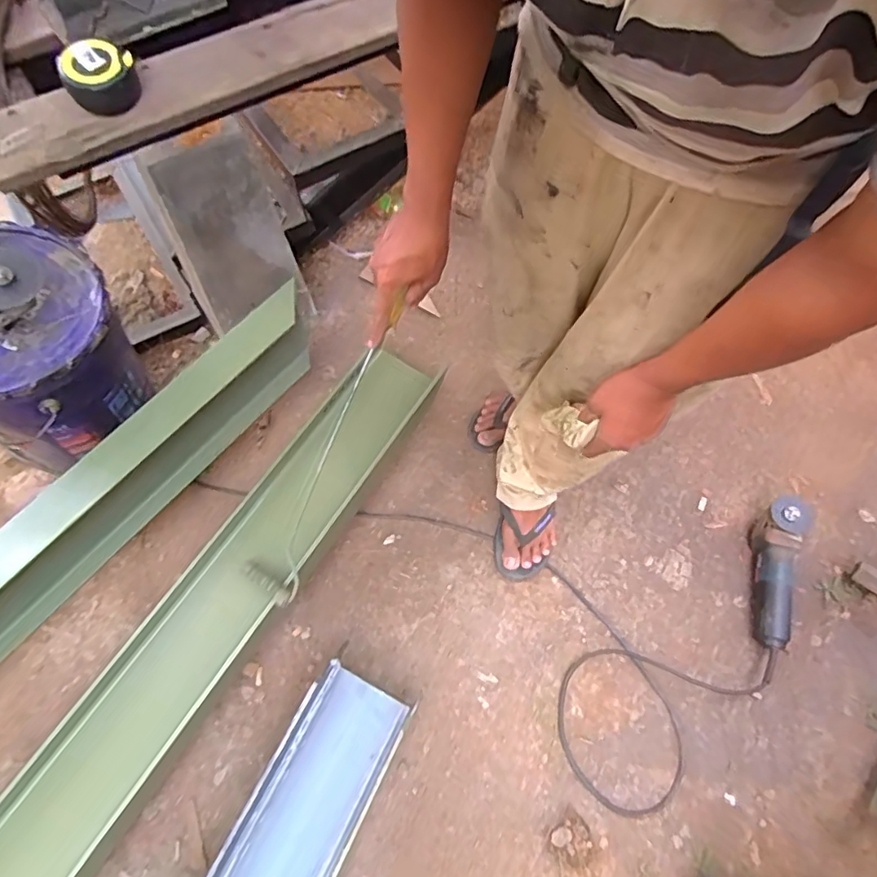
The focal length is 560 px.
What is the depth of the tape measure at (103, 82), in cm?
64.2
